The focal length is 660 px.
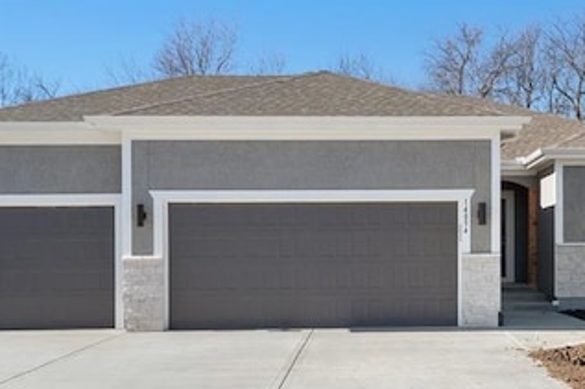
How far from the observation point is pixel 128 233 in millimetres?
11517

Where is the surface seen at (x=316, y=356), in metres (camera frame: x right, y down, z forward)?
(0.33, 2.19, 8.76)

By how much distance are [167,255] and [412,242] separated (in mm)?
4241

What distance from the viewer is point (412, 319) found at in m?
11.2

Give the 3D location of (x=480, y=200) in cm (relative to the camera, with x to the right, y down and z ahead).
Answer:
(324, 9, 1104)

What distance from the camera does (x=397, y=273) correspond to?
37.0 ft

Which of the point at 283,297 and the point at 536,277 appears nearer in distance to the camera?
the point at 283,297

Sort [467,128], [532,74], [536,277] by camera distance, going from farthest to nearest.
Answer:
[532,74]
[536,277]
[467,128]

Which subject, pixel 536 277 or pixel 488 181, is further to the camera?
pixel 536 277

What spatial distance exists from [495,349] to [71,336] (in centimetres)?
692

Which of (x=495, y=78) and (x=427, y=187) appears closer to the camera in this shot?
(x=427, y=187)

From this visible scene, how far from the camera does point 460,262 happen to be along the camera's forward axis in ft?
36.3

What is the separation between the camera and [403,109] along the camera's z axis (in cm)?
1131

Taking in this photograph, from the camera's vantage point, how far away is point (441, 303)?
11169 mm

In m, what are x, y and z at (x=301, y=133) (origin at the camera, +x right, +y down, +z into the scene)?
(0.18, -1.04, 11.42)

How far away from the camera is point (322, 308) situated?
1139 cm

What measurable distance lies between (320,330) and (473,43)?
23.5 m

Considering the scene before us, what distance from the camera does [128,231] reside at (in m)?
11.5

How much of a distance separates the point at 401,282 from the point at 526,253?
6.06 metres

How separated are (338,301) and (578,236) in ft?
18.3

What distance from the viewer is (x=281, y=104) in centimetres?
1182

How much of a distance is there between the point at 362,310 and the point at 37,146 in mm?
6429

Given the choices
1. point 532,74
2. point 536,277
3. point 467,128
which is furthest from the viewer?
point 532,74
